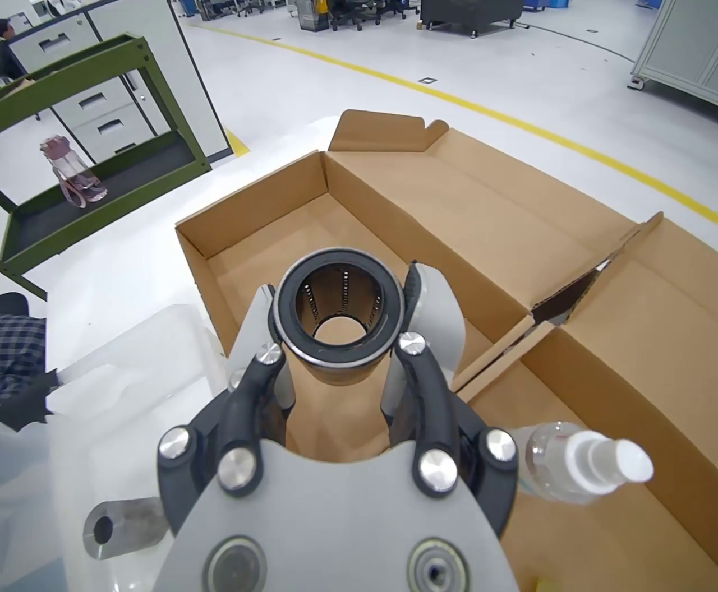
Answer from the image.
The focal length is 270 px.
the short metal cylinder at x=120, y=528 z distance from camera - 172 millimeters
the small spray bottle at x=583, y=463 z distance from camera - 102 millimeters
the spot at pixel x=334, y=96 z distance from camera - 2077 millimeters
